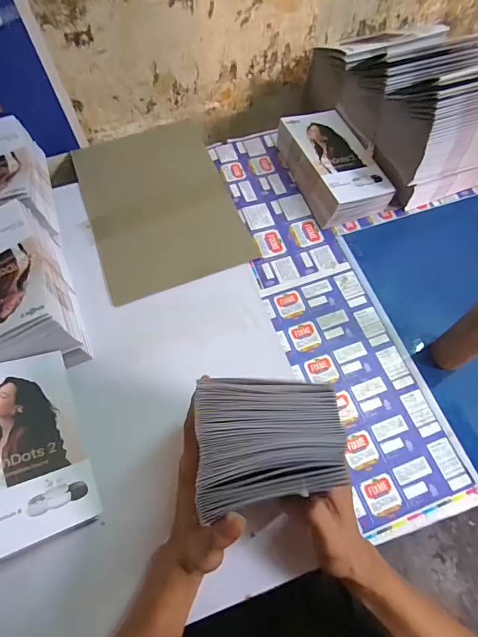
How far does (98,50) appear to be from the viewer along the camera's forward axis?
0.49m

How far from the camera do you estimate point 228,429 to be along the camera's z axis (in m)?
0.26

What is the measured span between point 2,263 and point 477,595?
4.282 feet

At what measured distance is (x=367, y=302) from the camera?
1.609ft

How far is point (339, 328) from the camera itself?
47.5cm

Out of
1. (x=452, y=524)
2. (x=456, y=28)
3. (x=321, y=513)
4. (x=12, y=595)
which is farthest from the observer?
(x=452, y=524)

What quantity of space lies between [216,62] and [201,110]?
0.08 meters

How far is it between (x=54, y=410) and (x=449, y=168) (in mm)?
565

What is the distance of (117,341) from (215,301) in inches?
5.30

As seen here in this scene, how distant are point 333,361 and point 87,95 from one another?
20.13 inches

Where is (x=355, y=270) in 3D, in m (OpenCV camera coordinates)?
(0.160, -0.067, 0.510)

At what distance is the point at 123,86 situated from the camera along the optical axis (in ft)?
1.78

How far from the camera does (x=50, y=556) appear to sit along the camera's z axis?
15.31 inches

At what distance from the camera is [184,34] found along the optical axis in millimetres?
515

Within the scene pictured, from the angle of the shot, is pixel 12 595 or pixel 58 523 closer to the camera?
pixel 58 523

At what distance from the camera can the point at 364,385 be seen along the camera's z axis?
17.45 inches

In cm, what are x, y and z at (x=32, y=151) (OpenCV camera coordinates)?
(-29.8, -24.1, 53.5)

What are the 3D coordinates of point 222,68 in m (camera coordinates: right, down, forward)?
(-0.026, -0.389, 0.577)

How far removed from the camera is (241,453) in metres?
0.25

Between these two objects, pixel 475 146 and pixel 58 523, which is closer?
pixel 58 523

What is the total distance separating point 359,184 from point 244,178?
174 millimetres

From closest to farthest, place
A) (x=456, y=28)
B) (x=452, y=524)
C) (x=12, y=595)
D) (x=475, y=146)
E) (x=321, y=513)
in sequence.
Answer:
(x=321, y=513) < (x=12, y=595) < (x=475, y=146) < (x=456, y=28) < (x=452, y=524)

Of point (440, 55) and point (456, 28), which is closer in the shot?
point (440, 55)
